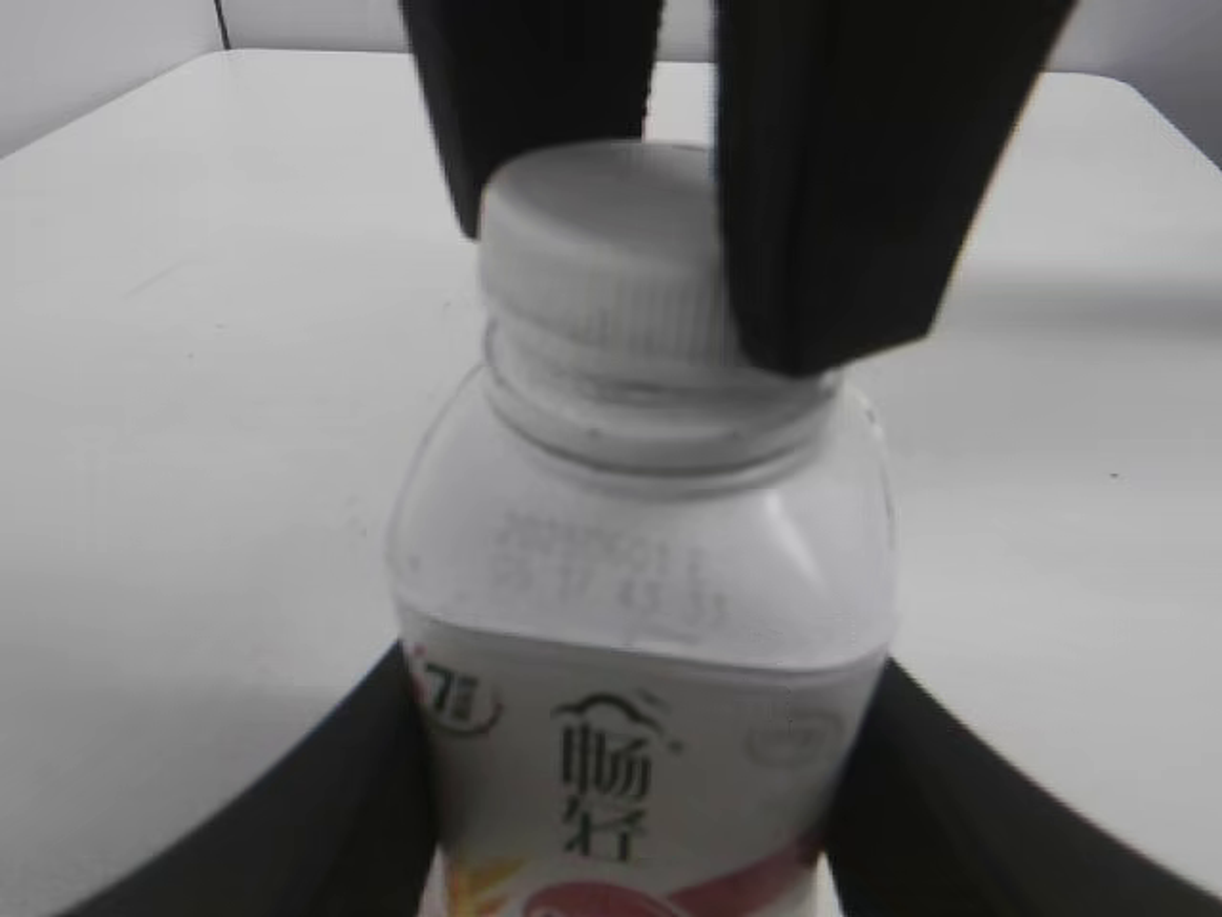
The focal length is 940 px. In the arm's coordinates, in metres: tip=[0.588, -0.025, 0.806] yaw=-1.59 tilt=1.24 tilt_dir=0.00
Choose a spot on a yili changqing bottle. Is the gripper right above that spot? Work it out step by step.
Yili changqing bottle: at (640, 633)
Spot straight below the gripper: (632, 704)
Offset right in the picture ≈ 0.002 m
Offset up in the picture ≈ -0.014 m (measured in the arm's xy plane; from this camera angle, the point appears above the landing spot)
Picture right, in the arm's axes = (cos(yaw), sin(yaw)) = (cos(-1.59), sin(-1.59)) = (-0.019, -1.000)
Picture up, in the arm's axes = (-sin(yaw), cos(yaw)) = (1.000, -0.019)
Move = offset right * picture right + offset up * picture up = 0.002 * (-0.019, -1.000) + (-0.014) * (1.000, -0.019) = (-0.014, -0.002) m
Target = tip + move = (0.588, -0.025) + (-0.014, -0.002) = (0.574, -0.027) m
Length of the move = sqrt((-0.014)^2 + (-0.002)^2) = 0.014 m
Lined up (within 0.02 m)? 0.014 < 0.02, so yes
